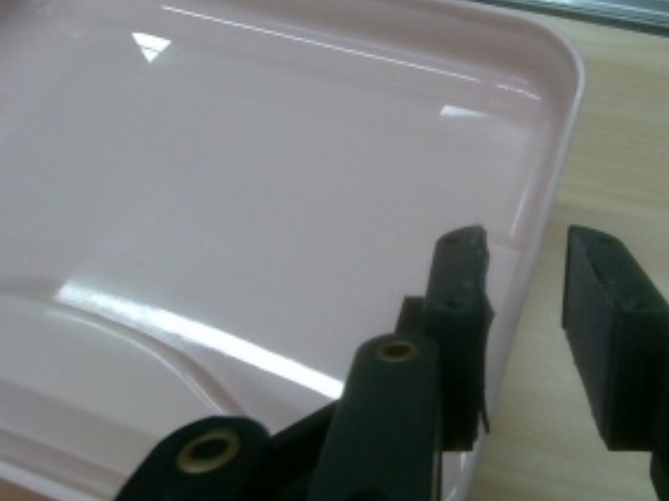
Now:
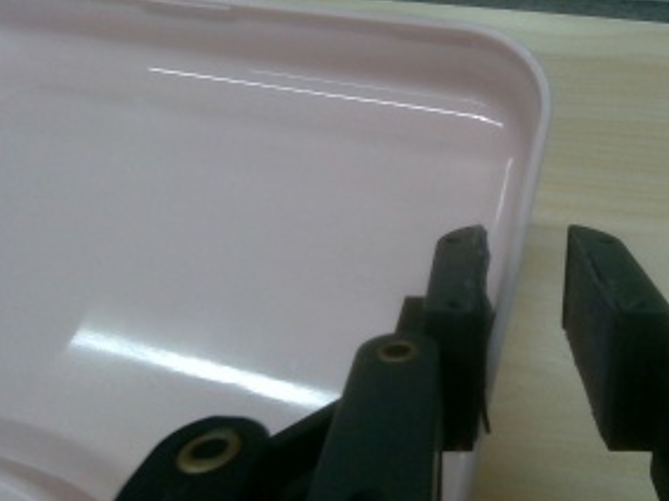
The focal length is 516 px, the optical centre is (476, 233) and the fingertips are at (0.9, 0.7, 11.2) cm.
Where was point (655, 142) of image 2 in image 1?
[657, 140]
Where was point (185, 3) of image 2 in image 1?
out of view
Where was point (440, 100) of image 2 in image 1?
[488, 74]
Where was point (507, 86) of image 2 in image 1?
[549, 68]
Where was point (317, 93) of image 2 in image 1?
[380, 58]
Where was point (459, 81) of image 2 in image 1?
[508, 60]
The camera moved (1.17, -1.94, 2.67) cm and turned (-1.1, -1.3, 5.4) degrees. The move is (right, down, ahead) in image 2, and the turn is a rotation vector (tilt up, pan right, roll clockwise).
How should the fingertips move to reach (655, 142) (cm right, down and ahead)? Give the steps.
In image 1: (657, 140)
Lens distortion: small
Without the rotation = (657, 140) rotated by (1.1, 1.3, -5.4) degrees = (661, 112)
Parallax in y = 112 - 142 = -30 px
Pixels from centre = 112 - 233 = -121 px
Depth = (focal length * move down - pixels from centre * move ahead) / parallax = (516 * (-1.94) - (-121) * 2.67) / (-30) = (-1001.04 - (-323.07)) / (-30) = -677.97 / (-30) = 22.6 cm
Right of the camera = (x - centre x) * depth / focal length = (655 - 476) * 22.6 / 516 = 7.8 cm
Down from the camera = (y - centre y) * depth / focal length = (142 - 233) * 22.6 / 516 = -4.0 cm
From the fingertips = (right, down, depth) - fingertips = (7.8, -4.0, 22.6) - (0.9, 0.7, 11.2) = (6.9, -4.7, 11.4) cm
Between the fingers? no
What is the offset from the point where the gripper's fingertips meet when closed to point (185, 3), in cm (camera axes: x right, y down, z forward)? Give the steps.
In image 1: out of view, so can't triangulate
Estimated depth: about 18.4 cm
Right of the camera: about -10.5 cm
Down from the camera: about -8.3 cm
From the fingertips = (right, down, depth) - fingertips = (-10.5, -8.3, 18.4) - (0.9, 0.7, 11.2) = (-11.4, -9.0, 7.2) cm
Between the fingers? no
